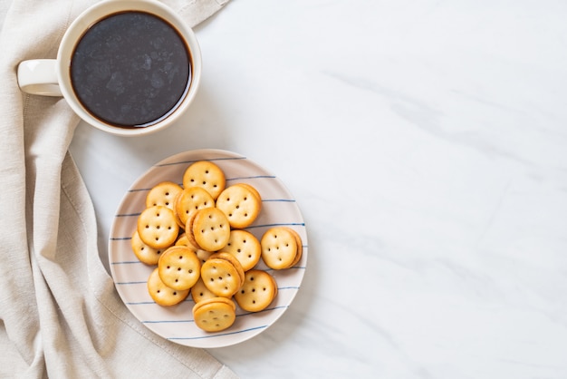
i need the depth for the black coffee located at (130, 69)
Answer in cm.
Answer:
~77.7 cm
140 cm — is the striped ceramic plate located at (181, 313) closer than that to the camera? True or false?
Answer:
True
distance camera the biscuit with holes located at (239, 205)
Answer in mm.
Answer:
~829 mm
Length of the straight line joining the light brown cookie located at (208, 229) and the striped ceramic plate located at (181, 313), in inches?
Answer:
~3.2 in
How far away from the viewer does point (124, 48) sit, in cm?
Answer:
~77.8 cm
